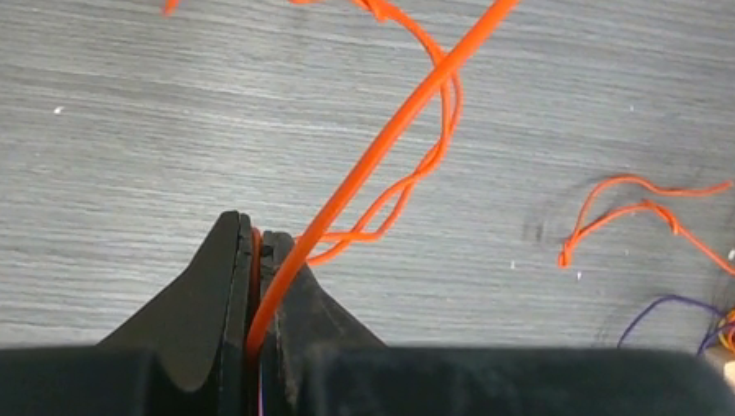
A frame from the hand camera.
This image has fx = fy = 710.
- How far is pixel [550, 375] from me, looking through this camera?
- Around 1.4 in.
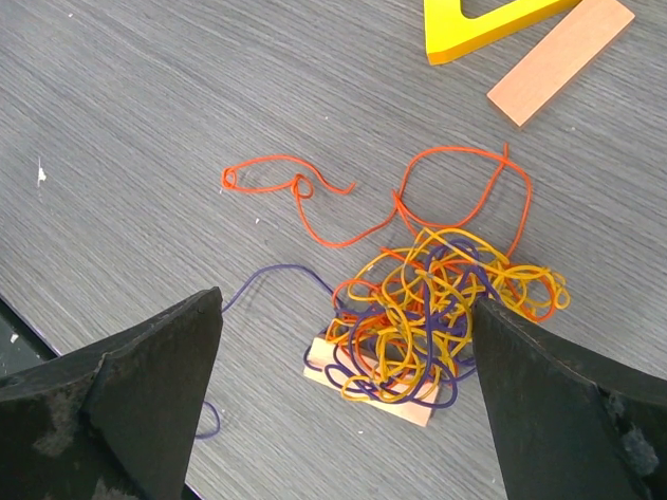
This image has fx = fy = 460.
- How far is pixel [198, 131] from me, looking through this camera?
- Around 12.5 in.
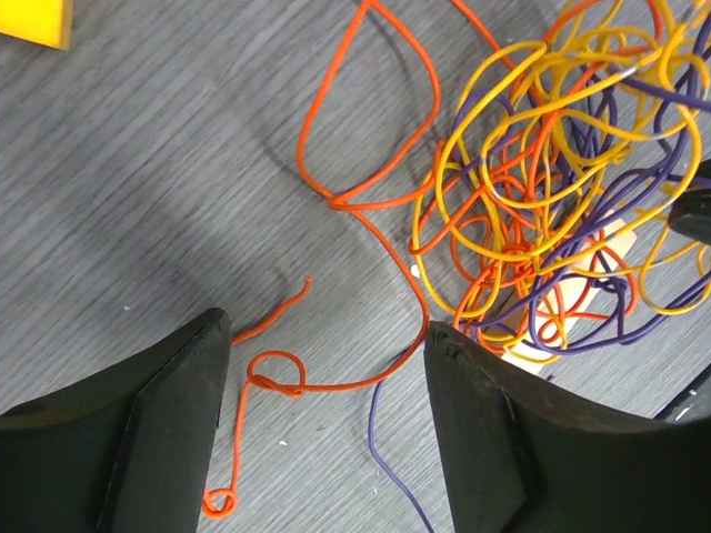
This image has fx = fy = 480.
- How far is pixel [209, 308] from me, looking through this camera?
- Around 5.8 in.
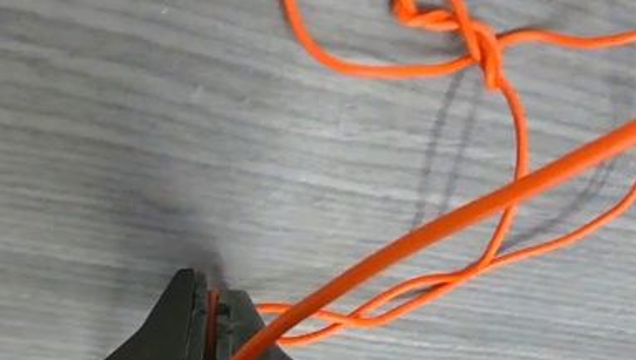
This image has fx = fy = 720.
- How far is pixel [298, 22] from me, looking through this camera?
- Around 5.2 in.
